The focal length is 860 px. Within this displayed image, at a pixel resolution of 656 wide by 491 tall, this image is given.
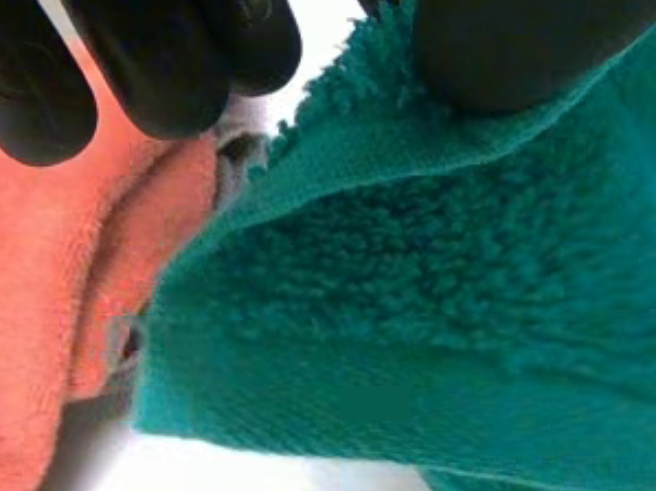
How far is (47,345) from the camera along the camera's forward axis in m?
0.305

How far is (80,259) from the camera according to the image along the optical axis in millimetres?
310

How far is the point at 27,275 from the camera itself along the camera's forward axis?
0.309 metres

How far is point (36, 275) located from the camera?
30.9 cm

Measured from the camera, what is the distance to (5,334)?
30.6 centimetres

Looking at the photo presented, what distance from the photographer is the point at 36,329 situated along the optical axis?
1.002ft

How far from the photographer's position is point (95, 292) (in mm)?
313
